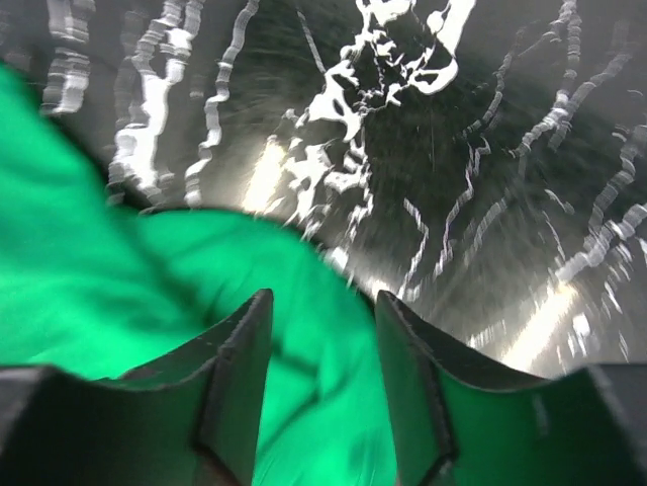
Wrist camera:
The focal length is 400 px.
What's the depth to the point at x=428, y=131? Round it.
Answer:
The camera is 20 cm from the point at x=428, y=131.
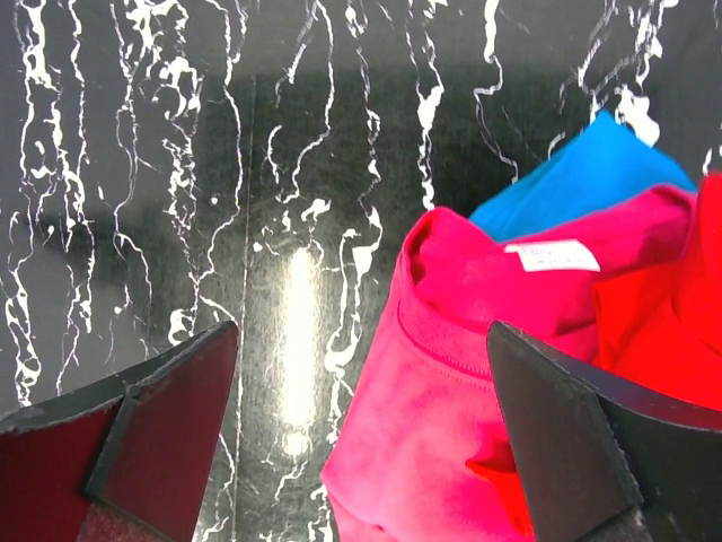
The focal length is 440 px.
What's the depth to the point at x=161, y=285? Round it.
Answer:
The camera is 35 cm from the point at x=161, y=285.
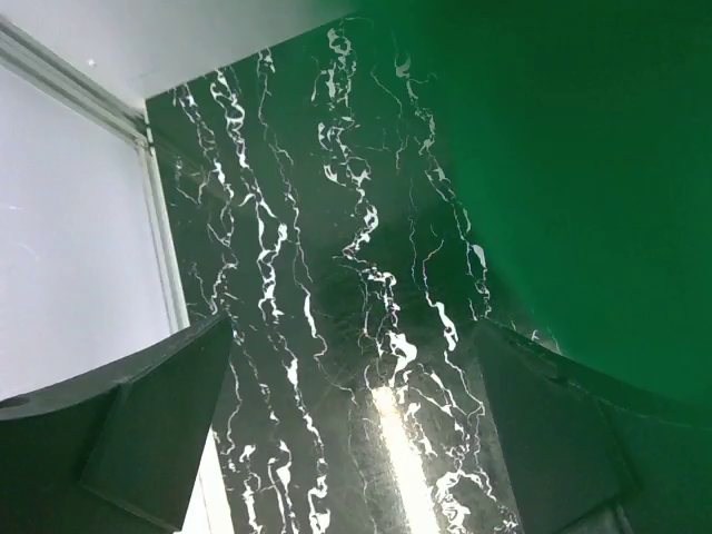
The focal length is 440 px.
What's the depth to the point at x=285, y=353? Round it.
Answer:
The camera is 49 cm from the point at x=285, y=353.
